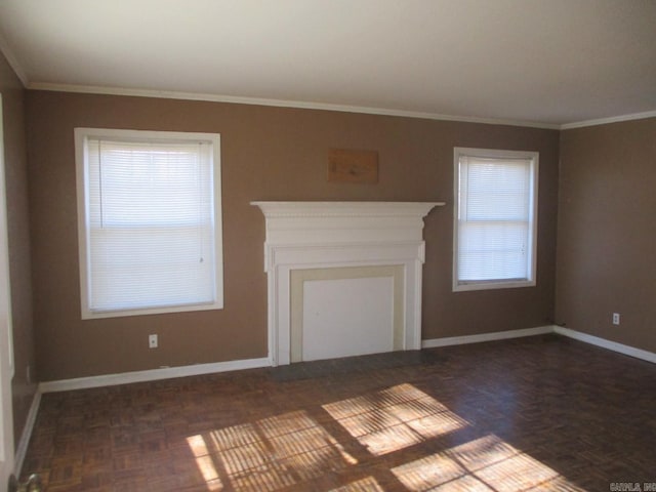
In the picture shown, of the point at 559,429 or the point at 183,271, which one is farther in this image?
the point at 183,271

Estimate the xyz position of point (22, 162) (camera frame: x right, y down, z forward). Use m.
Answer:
(-2.08, -0.57, 3.36)

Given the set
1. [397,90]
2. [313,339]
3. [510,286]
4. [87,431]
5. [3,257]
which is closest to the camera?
[3,257]

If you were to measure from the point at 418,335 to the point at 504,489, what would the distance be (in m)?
2.40

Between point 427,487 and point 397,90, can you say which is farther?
point 397,90

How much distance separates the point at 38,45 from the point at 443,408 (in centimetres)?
346

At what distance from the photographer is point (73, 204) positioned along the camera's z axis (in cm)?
375

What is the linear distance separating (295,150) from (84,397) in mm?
2595

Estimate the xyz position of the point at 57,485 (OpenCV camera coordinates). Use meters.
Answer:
(-1.41, 1.25, 2.57)

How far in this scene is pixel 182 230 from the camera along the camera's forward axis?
4.09m

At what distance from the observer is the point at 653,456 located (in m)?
2.86

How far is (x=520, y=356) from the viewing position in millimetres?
4773

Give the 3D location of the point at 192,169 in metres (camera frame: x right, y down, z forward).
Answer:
(-1.12, -0.63, 4.08)

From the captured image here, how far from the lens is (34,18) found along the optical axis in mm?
2391

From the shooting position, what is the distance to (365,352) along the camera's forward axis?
473 centimetres

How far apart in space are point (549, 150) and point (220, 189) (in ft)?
11.9

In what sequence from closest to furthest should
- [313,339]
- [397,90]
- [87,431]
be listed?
[87,431] → [397,90] → [313,339]

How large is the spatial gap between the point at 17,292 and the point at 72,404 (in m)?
1.00

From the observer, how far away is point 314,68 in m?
3.23

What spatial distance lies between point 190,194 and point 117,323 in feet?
3.89

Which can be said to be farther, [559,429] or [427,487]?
[559,429]

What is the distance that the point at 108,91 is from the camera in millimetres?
3766

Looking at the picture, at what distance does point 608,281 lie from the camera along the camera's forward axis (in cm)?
502
